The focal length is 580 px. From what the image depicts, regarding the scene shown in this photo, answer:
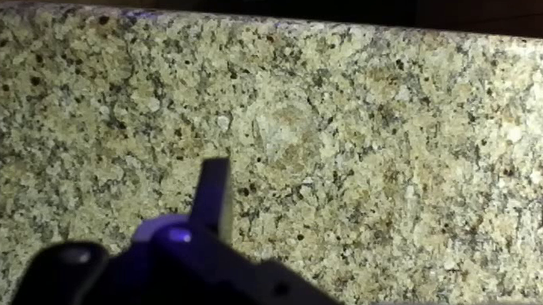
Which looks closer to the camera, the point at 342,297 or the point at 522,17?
the point at 342,297

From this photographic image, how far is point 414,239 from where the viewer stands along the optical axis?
0.498m

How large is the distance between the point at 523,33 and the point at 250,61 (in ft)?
1.603

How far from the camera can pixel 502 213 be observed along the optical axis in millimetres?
504

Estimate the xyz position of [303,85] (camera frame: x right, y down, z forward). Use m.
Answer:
(0.026, -0.054, 0.467)

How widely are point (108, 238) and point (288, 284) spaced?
0.400 meters

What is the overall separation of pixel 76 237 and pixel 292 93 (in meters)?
0.206

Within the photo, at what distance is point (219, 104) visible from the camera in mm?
462

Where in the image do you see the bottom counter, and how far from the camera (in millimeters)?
(360,92), 473 millimeters

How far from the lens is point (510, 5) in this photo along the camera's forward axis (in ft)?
2.663

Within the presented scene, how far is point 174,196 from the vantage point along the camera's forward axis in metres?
0.469

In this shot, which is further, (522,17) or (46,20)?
(522,17)

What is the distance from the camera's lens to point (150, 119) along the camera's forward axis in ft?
1.502

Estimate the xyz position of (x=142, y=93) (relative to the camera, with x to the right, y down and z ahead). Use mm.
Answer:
(-101, -46, 454)

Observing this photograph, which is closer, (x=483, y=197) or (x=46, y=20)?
(x=46, y=20)

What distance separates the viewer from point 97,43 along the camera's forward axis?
44.5 centimetres

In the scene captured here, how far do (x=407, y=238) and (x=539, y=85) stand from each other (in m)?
0.173

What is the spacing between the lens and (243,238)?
0.481 m
